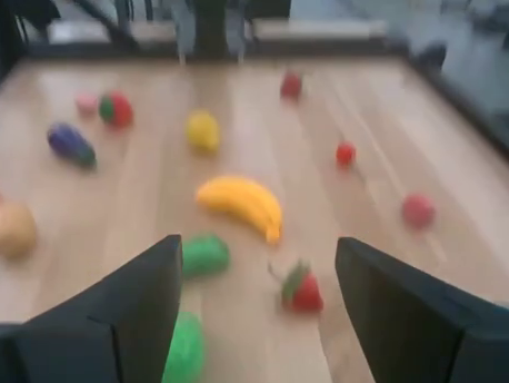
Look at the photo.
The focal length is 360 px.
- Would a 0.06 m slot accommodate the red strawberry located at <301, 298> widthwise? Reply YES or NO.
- YES
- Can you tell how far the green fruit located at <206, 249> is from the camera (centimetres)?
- 31.3 cm
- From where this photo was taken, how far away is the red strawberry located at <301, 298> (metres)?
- 0.286 m
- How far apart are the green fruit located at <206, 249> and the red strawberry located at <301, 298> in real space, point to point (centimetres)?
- 8.9 cm
